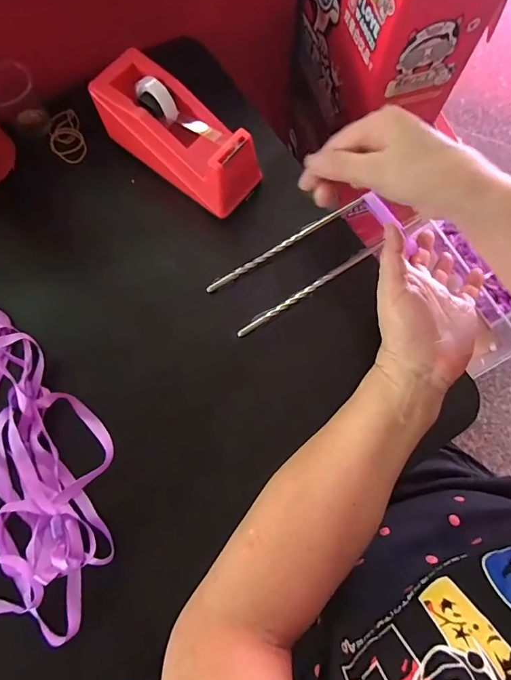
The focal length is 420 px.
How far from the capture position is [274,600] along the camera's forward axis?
0.851ft

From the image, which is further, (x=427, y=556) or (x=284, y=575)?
(x=427, y=556)

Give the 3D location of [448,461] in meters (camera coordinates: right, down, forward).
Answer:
(0.228, 0.143, 0.492)

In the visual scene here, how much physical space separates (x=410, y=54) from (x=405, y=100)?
0.062m

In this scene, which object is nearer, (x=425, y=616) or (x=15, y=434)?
(x=425, y=616)

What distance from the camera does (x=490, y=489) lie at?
46.5cm

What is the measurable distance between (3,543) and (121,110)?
35.8 centimetres

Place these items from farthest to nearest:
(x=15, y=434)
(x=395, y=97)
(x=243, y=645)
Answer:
(x=395, y=97)
(x=15, y=434)
(x=243, y=645)

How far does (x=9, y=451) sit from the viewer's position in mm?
335

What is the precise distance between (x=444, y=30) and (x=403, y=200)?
0.196 m

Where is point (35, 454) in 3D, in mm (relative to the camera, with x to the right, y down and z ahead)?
(-174, 90, 334)

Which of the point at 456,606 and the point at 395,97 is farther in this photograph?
the point at 395,97

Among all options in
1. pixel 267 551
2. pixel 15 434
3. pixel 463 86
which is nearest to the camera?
pixel 267 551

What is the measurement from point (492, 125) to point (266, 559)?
162.5 cm

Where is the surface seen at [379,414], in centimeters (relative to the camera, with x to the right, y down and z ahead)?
(8.8, 5.3, 29.5)

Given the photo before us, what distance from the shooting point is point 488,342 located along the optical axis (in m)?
0.862

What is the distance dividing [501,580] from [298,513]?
122 millimetres

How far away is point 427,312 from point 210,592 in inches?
9.49

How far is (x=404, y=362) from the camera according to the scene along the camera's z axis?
30.3 centimetres

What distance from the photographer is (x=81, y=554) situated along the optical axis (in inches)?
12.55

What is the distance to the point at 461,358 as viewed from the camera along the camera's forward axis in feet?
1.039

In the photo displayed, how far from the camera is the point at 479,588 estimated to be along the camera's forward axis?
0.253 meters

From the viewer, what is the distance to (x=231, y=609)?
0.253 meters
